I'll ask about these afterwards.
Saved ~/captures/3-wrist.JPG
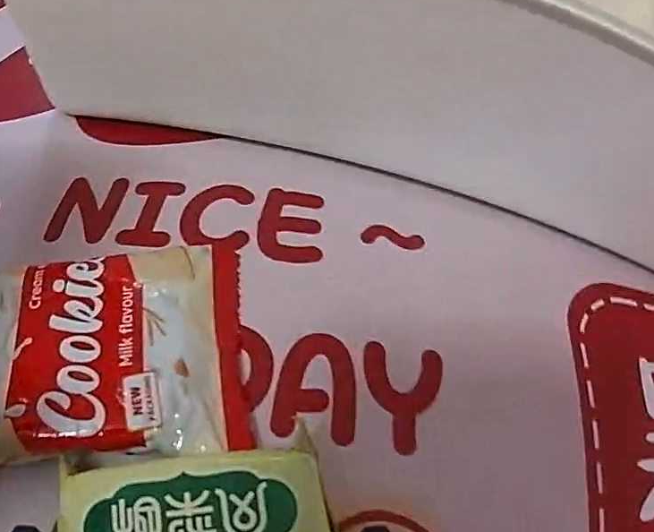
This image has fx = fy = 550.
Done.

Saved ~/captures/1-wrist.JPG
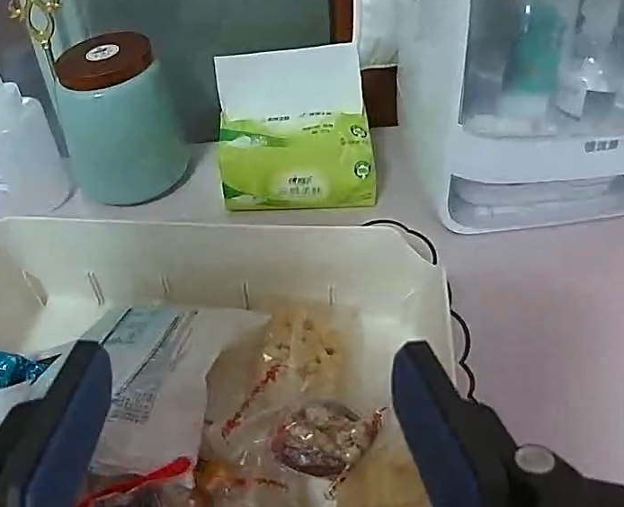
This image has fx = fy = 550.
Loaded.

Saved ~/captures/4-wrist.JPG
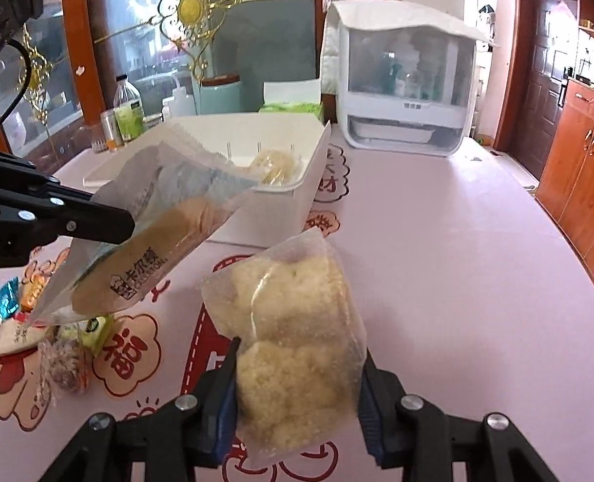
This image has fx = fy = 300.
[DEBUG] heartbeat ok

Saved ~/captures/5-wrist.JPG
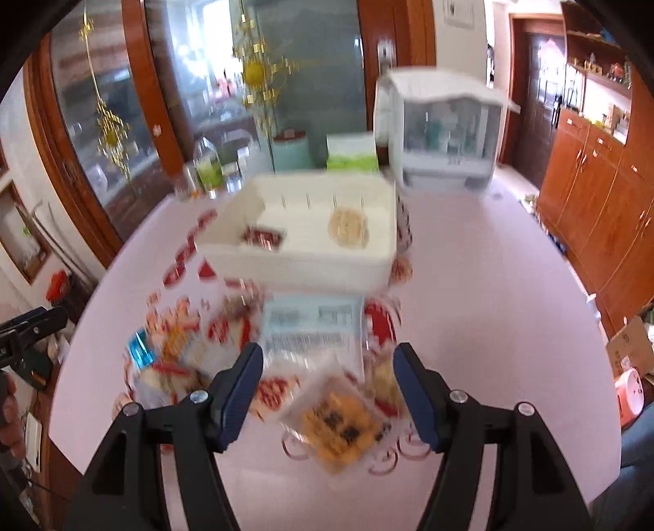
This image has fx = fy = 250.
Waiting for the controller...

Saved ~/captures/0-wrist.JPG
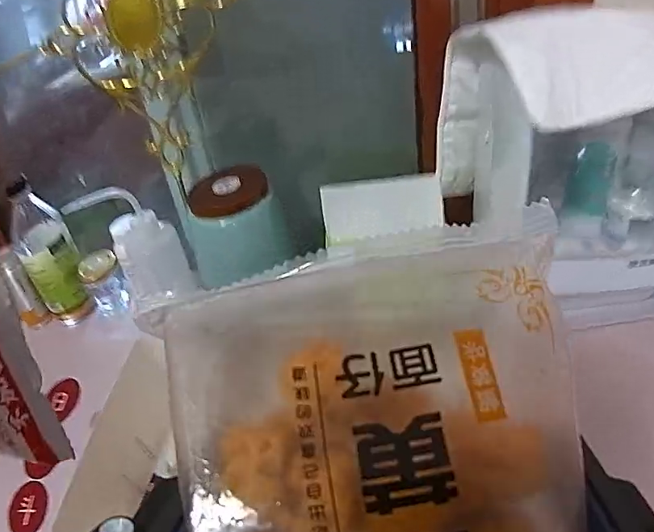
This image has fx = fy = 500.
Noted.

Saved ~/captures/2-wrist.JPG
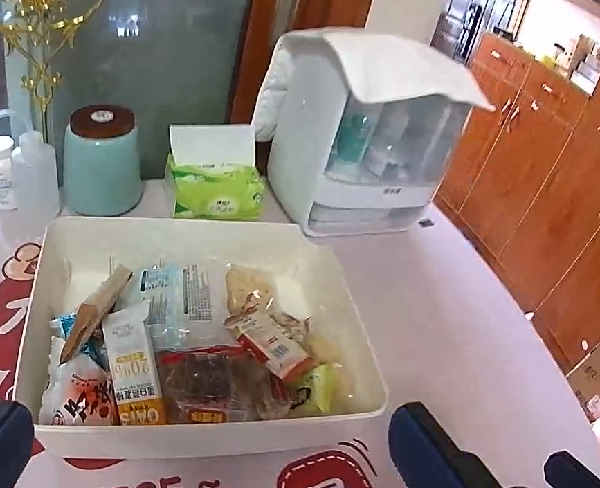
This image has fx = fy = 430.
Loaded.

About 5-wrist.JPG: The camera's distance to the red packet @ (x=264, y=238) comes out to 47.5 cm.
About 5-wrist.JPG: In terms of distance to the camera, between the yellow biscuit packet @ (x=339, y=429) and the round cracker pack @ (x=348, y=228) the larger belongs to the round cracker pack.
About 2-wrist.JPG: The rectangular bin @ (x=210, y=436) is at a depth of 30.4 cm.
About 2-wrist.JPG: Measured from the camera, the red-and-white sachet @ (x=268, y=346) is 37.8 cm away.
